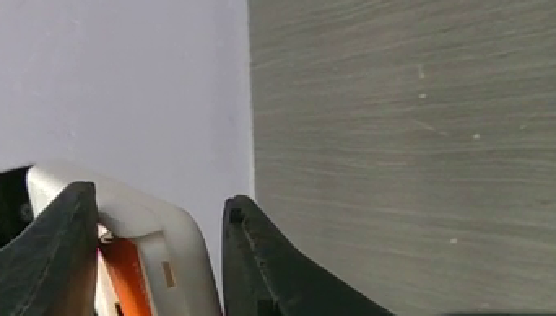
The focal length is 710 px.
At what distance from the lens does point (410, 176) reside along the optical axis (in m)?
0.53

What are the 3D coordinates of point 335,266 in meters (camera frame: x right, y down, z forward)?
(0.046, 0.091, 0.610)

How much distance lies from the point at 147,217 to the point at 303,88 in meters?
0.52

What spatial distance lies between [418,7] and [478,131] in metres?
0.10

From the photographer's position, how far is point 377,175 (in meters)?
0.56

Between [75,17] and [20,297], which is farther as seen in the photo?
[75,17]

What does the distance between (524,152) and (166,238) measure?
35.7 cm

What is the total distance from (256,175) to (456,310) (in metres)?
0.28

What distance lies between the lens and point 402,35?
53.0 centimetres

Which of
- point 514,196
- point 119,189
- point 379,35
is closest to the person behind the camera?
point 119,189

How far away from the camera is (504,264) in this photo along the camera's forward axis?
0.46 meters

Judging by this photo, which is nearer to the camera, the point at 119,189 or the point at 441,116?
the point at 119,189

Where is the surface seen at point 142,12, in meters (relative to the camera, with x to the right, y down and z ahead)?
(-0.149, -0.159, 0.752)

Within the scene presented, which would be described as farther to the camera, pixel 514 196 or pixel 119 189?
pixel 514 196

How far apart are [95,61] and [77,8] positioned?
58mm

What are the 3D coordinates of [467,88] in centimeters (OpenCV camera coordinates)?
(12.1, -4.6, 48.0)

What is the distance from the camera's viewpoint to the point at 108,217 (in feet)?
0.45

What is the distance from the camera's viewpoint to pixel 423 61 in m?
0.51

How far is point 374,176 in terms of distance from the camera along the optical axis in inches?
22.10

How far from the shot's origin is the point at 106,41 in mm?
731

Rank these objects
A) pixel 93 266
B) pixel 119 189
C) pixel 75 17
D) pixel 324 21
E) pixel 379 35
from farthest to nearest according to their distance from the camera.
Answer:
pixel 75 17 > pixel 324 21 > pixel 379 35 > pixel 119 189 > pixel 93 266

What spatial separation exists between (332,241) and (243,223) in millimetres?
495

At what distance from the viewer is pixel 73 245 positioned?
10.8 centimetres
